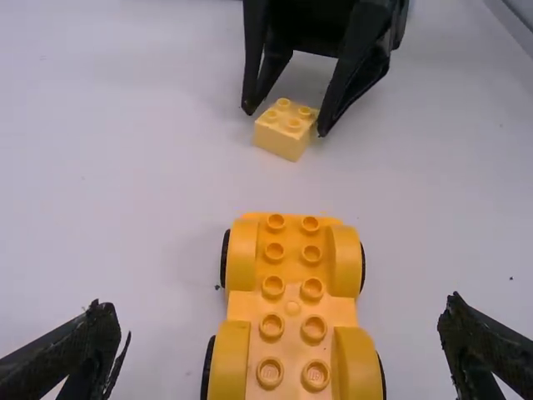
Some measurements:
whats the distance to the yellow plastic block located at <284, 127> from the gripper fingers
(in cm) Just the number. 13.7
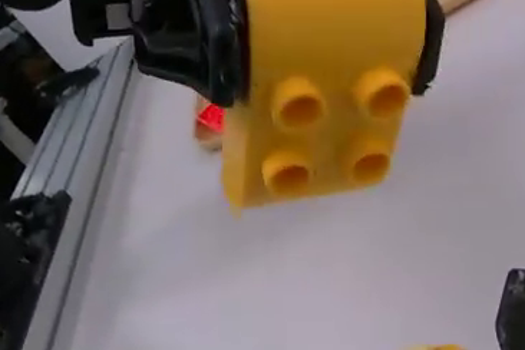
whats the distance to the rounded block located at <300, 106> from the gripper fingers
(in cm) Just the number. 3.5
